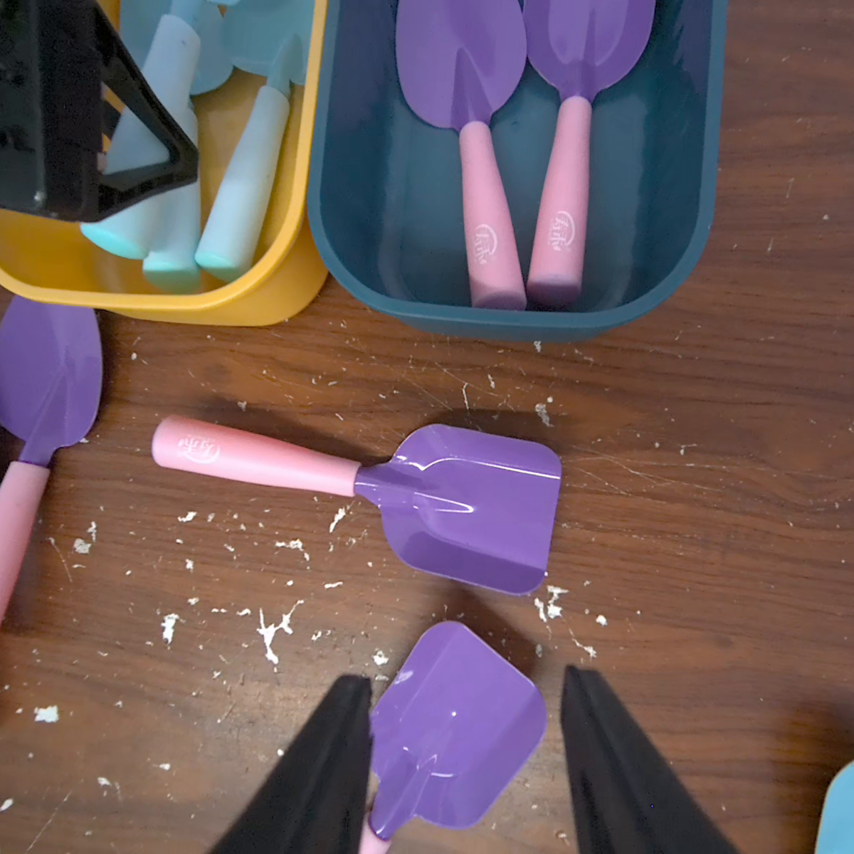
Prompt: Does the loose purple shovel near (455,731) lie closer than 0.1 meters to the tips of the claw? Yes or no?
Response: No.

